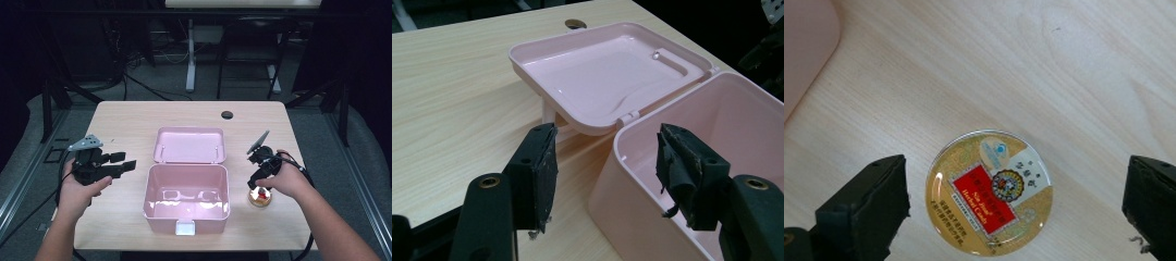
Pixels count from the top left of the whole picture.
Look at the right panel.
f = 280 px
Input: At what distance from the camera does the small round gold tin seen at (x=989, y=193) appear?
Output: That's 15.2 cm.
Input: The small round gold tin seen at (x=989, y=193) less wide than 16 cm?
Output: Yep.
